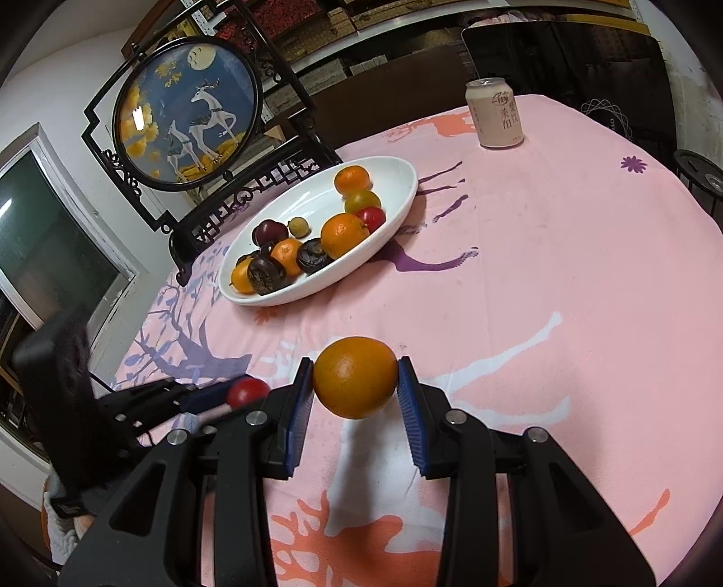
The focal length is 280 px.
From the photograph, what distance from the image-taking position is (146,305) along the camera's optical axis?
107.6 cm

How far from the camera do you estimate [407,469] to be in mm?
122

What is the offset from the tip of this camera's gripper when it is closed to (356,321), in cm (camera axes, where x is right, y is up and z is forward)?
(-0.2, 1.7, 7.9)

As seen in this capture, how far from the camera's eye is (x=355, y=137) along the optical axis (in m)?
1.03

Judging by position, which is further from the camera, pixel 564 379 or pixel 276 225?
pixel 276 225

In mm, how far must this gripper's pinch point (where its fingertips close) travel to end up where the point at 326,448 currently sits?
64

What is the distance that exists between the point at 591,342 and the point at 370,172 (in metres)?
0.32

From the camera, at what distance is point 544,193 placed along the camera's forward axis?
0.653 feet

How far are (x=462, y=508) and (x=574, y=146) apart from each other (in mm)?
368

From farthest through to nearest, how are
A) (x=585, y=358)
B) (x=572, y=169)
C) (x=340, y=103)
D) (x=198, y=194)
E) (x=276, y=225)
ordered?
(x=198, y=194) > (x=340, y=103) > (x=276, y=225) > (x=572, y=169) > (x=585, y=358)

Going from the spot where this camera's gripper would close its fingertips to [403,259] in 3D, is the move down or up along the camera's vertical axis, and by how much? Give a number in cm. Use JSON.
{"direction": "up", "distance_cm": 6.6}

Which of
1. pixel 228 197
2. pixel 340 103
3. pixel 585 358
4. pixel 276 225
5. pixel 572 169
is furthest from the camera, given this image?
pixel 340 103

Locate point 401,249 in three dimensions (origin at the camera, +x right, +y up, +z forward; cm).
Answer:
(3.8, 4.0, 23.9)

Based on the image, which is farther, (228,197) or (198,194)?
(198,194)

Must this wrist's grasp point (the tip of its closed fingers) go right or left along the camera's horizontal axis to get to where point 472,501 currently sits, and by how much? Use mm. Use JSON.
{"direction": "right", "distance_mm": 24}

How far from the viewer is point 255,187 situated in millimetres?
477

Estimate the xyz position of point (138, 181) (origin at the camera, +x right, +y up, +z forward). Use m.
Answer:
(-0.426, 0.221, 0.379)

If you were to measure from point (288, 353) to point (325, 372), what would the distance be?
4.43 inches

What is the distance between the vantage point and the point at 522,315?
14.7 centimetres

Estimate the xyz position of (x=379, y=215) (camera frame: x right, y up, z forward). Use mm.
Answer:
(20, 72, 244)

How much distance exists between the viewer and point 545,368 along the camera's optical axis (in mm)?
120

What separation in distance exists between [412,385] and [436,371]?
0.205 feet

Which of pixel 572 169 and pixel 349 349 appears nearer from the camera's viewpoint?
pixel 349 349

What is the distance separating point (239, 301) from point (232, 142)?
35.0 cm

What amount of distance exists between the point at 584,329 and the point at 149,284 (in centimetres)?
153.0

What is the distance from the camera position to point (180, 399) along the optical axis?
157mm

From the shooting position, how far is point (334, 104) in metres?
0.95
